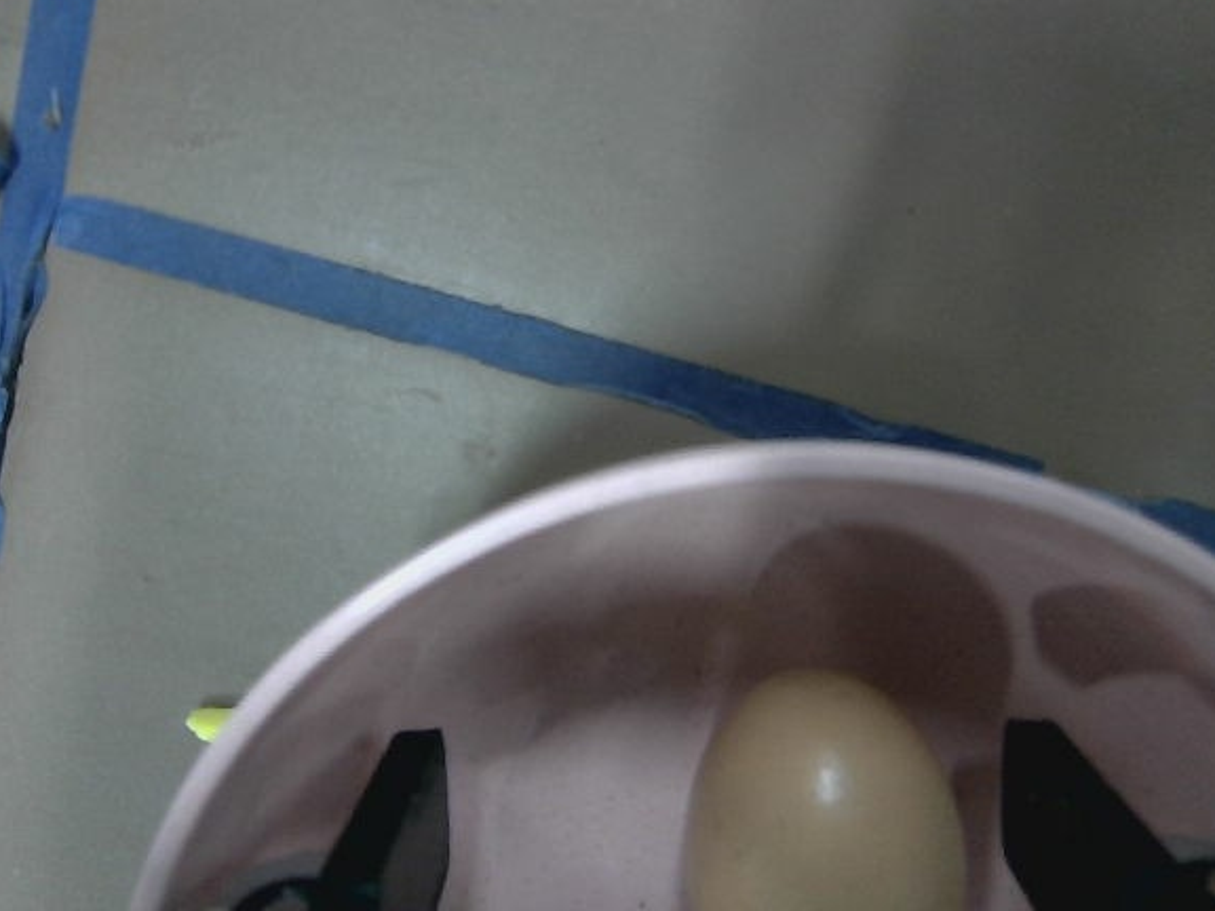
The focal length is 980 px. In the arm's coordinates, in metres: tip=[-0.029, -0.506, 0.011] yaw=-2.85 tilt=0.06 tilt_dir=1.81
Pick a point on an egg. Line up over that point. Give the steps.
Egg: pixel (821, 806)
Spot straight below the gripper: (718, 758)
Offset right in the image: about 0.014 m
Offset up in the image: about 0.001 m
Image right, in the arm's axes = (cos(yaw), sin(yaw)) = (cos(-2.85), sin(-2.85)) = (-0.958, -0.287)
Image up, in the arm's axes = (-sin(yaw), cos(yaw)) = (0.287, -0.958)
Move = offset right * image right + offset up * image up = 0.014 * (-0.958, -0.287) + 0.001 * (0.287, -0.958) = (-0.013, -0.005) m
Goal = tip + move = (-0.029, -0.506) + (-0.013, -0.005) = (-0.042, -0.511) m
Length of the move = sqrt((-0.013)^2 + (-0.005)^2) = 0.014 m
Lined up already (within 0.02 m)? 0.014 < 0.02, so yes
